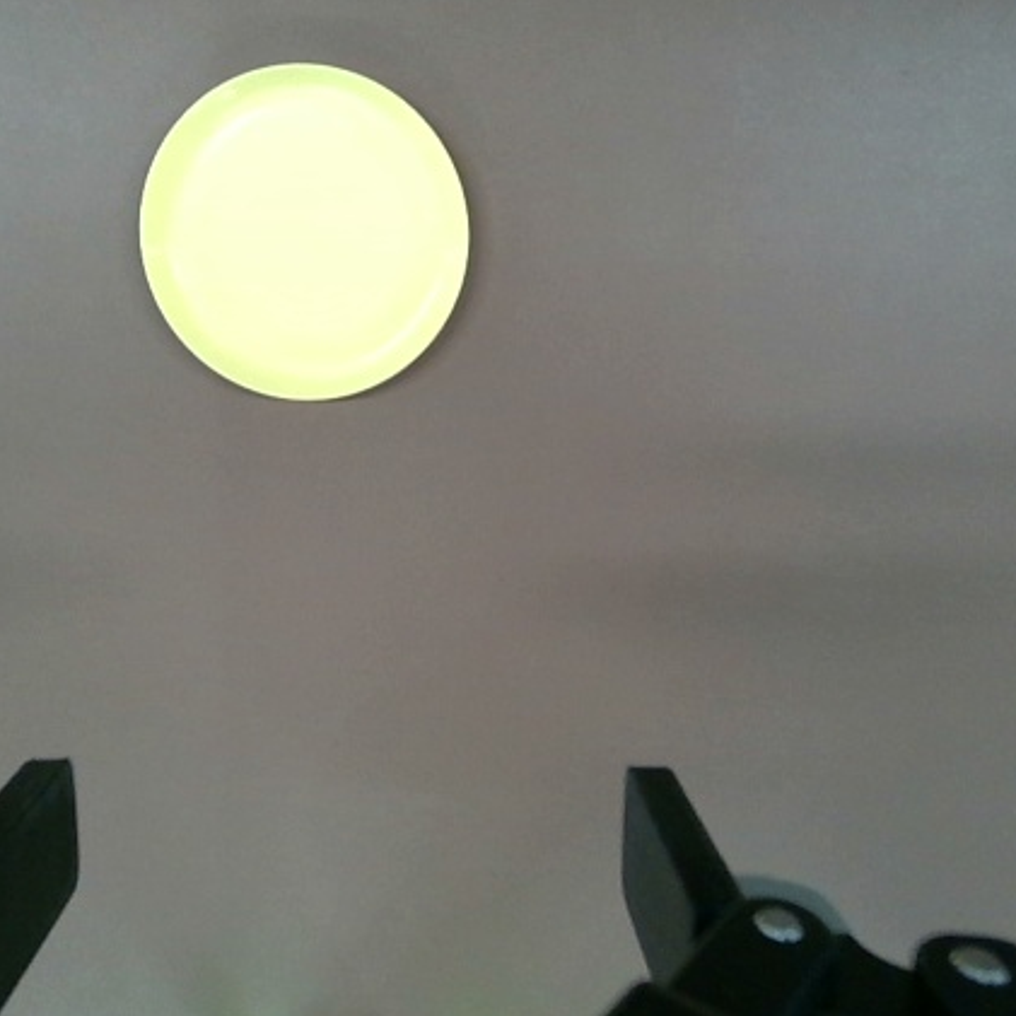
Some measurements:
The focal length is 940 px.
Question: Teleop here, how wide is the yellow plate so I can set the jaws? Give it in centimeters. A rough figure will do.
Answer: 19 cm

